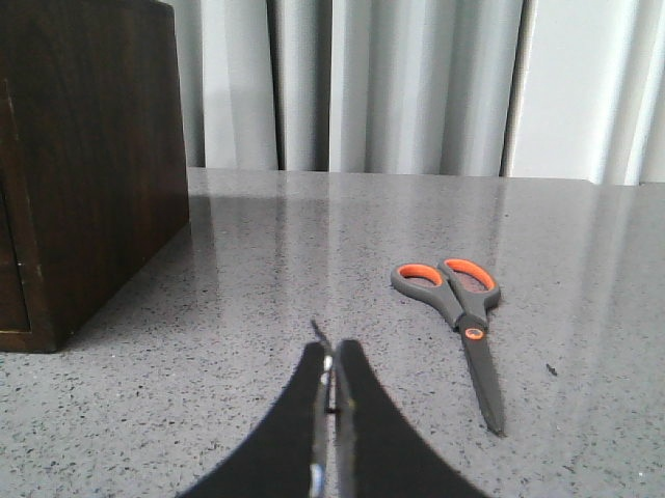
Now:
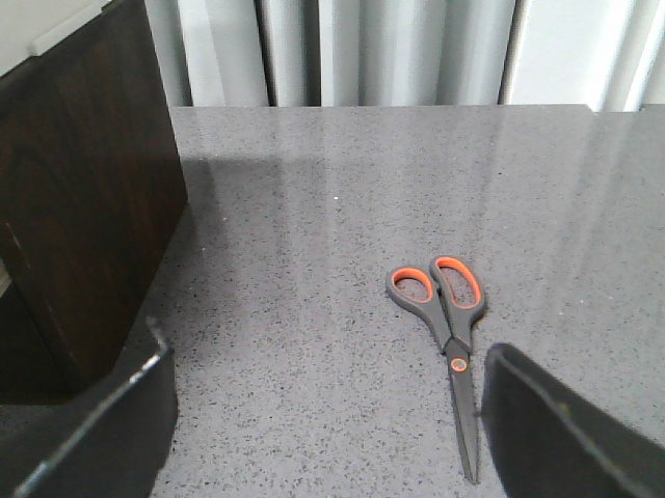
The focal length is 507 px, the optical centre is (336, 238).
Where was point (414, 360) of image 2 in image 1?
[422, 335]
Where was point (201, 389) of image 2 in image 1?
[178, 347]
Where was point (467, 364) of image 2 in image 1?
[483, 334]
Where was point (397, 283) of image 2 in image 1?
[403, 276]
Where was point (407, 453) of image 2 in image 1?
[417, 407]
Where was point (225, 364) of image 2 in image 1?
[210, 329]
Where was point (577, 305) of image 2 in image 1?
[601, 302]
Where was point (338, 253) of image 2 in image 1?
[340, 258]
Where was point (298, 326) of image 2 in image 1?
[294, 305]
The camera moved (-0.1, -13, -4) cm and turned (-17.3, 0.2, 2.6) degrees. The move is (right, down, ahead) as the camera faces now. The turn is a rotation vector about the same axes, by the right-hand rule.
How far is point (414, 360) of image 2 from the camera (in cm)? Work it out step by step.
In image 1: (422, 335)
Lens distortion: small
Corrected for the turn = (422, 335) rotated by (17.3, -0.2, -2.6) degrees = (420, 177)
Disparity in y = 177 - 360 = -183 px
Pixels from centre = 177 - 238 = -61 px
Depth = (focal length * move down - pixels from centre * move ahead) / disparity = (507 * (-13) - (-61) * (-4)) / (-183) = (-6591 - 244) / (-183) = -6835 / (-183) = 37.3 cm
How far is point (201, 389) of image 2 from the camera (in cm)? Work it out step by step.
In image 1: (178, 347)
Lens distortion: small
Corrected for the turn = (178, 347) rotated by (17.3, -0.2, -2.6) degrees = (181, 199)
Disparity in y = 199 - 389 = -190 px
Pixels from centre = 199 - 238 = -39 px
Depth = (focal length * move down - pixels from centre * move ahead) / disparity = (507 * (-13) - (-39) * (-4)) / (-190) = (-6591 - 156) / (-190) = -6747 / (-190) = 35.5 cm
